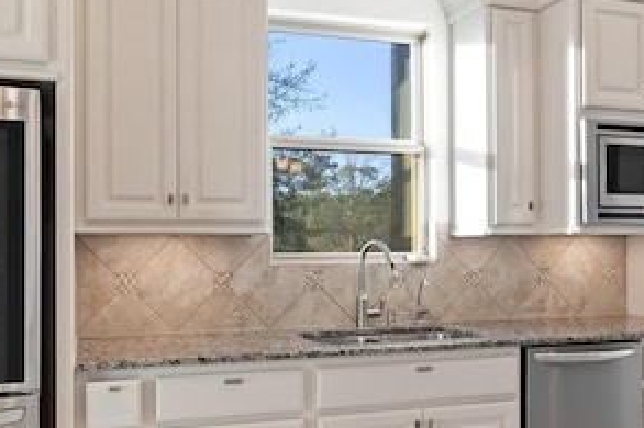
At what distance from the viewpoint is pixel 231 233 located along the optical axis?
3145 mm

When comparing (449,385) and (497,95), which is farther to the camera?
(497,95)

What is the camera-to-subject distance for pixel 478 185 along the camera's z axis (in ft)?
12.0

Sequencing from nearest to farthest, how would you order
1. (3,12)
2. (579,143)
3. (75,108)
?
(3,12)
(75,108)
(579,143)

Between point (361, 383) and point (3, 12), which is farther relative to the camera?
point (361, 383)

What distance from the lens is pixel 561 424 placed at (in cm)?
321

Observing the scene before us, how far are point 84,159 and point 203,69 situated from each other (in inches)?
22.6

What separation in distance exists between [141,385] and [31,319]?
47cm

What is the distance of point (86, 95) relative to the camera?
9.22 ft

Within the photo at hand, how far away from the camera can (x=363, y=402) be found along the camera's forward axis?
2870 mm

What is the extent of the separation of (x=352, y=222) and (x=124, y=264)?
1129 mm

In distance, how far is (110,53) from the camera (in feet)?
9.33

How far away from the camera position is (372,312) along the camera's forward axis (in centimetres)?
361

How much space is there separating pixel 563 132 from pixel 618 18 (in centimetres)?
58

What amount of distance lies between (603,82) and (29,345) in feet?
8.84

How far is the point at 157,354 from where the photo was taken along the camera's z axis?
8.76 ft

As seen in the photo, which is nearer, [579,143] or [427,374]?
[427,374]

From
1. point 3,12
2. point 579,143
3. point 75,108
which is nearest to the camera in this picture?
point 3,12

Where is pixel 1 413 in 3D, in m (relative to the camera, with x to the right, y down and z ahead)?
(-0.96, 0.60, 2.23)

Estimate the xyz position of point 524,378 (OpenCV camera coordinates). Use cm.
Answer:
(83, 68, 317)

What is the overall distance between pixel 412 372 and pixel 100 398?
3.86 feet

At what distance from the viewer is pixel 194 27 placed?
2.96m

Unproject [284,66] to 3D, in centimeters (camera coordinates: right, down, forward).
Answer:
(-18, -69, 364)
